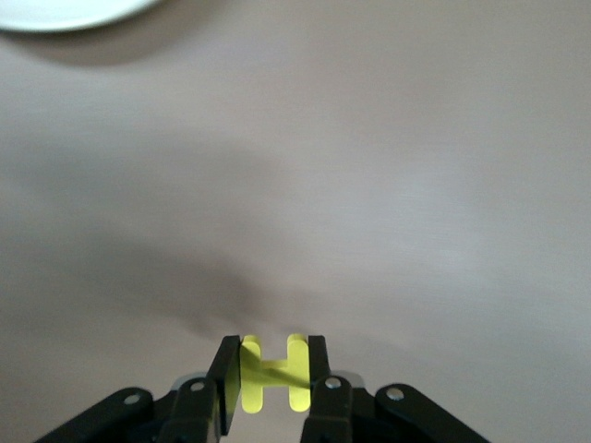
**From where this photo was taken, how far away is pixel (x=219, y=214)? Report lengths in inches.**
8.2 inches

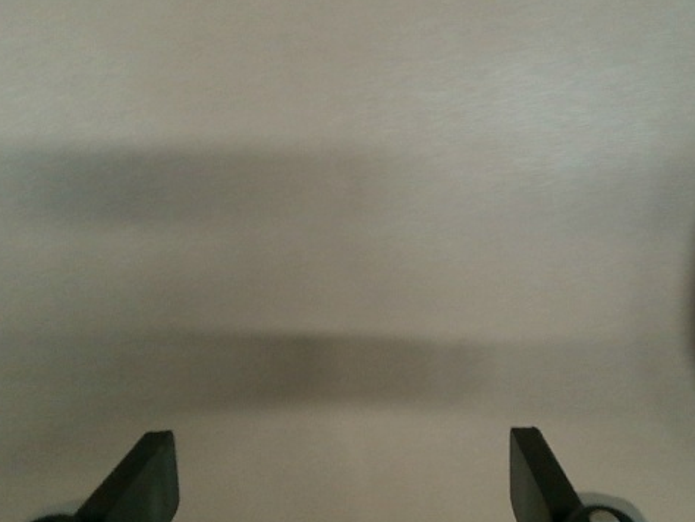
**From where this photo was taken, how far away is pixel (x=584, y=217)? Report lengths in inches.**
9.2 inches

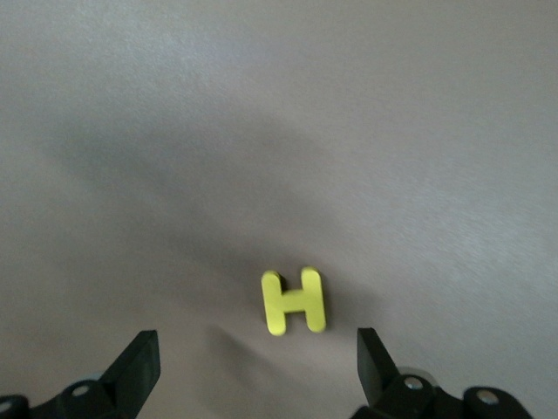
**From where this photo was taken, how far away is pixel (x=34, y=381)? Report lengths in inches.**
7.8 inches

